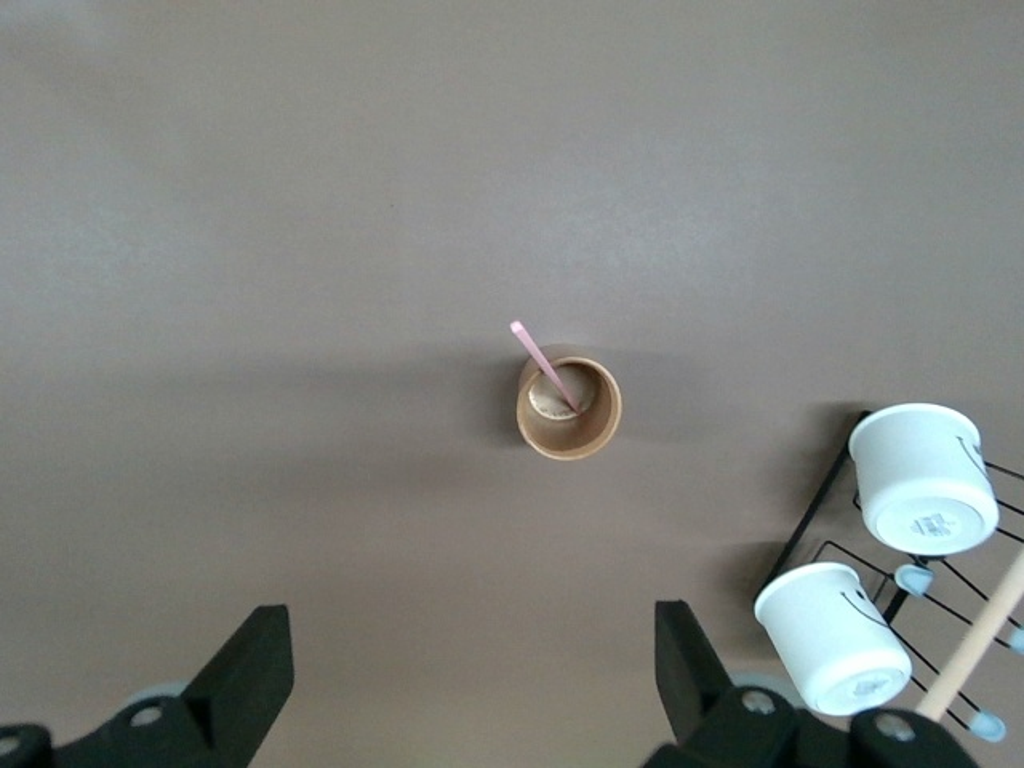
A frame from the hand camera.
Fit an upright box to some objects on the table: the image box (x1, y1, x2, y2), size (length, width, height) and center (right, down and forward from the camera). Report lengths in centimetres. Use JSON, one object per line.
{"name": "brown cup", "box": [517, 344, 622, 461], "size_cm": [8.6, 8.0, 11.8], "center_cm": [4.4, 0.9, 53.7]}

